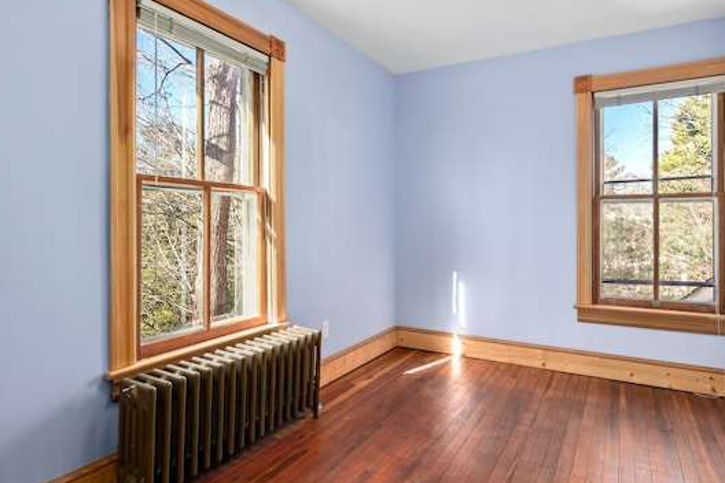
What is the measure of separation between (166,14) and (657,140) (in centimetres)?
355

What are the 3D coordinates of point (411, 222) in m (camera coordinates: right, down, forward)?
(0.51, -0.19, 4.38)

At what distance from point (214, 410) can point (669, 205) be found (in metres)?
3.54

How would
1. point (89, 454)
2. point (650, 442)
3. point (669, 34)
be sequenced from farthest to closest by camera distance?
1. point (669, 34)
2. point (650, 442)
3. point (89, 454)

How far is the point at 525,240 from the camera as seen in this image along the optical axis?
12.4 ft

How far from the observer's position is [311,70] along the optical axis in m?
3.24

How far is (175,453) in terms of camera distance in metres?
2.01

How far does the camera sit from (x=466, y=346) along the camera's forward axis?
4081mm

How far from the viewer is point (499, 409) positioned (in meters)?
2.92

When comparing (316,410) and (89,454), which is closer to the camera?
(89,454)

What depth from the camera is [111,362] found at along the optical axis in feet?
6.56

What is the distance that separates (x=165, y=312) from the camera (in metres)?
2.35

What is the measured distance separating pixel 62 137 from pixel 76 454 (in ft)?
4.40

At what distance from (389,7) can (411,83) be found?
4.43 feet

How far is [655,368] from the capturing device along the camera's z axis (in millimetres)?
3269

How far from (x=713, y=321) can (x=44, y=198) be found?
13.6 feet

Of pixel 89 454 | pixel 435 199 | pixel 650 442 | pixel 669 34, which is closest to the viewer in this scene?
pixel 89 454

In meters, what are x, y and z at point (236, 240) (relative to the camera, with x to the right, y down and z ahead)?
(-0.80, -0.01, 2.79)

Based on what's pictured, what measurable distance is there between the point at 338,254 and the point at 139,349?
174cm

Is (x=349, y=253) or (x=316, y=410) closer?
(x=316, y=410)

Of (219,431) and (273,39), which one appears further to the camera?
(273,39)

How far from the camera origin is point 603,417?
9.09ft

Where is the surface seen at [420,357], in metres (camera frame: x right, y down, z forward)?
(0.57, 1.11, 4.10)
